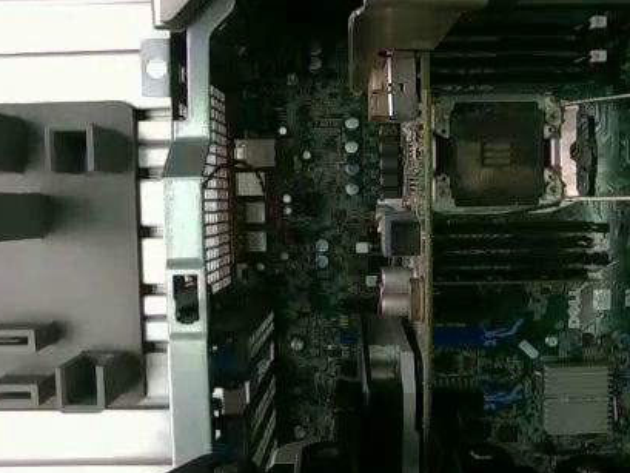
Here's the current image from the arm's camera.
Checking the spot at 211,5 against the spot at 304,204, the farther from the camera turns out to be the spot at 304,204.
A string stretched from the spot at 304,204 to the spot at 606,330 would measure 8.3 inches.
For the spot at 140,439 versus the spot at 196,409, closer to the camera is the spot at 196,409.
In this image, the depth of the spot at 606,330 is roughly 14.9 inches.
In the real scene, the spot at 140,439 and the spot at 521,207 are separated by 11.9 inches, point to point.
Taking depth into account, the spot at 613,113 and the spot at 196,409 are 11.9 inches apart.
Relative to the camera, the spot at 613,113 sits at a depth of 14.5 inches.
